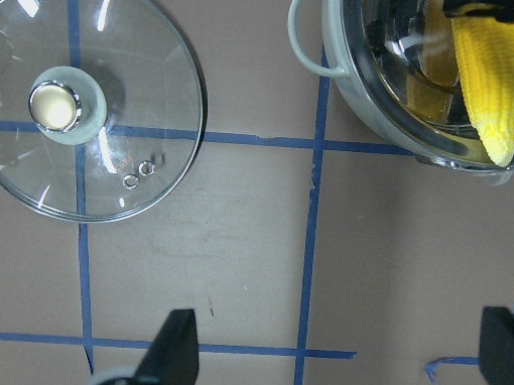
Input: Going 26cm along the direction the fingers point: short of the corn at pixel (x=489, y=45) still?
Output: Nope
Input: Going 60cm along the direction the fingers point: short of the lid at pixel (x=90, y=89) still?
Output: Nope
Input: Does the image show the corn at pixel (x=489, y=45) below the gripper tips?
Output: Nope.
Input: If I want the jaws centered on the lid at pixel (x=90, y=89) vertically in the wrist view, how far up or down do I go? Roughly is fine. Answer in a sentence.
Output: Seen from the wrist camera, the lid at pixel (x=90, y=89) sits off the gripper axis vertically, at 9cm up.
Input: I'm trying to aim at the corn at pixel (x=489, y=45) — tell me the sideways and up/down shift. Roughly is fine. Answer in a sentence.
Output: For the TCP to aim directly at the corn at pixel (x=489, y=45), the required in-plane correction is 11cm to the right and 11cm up.
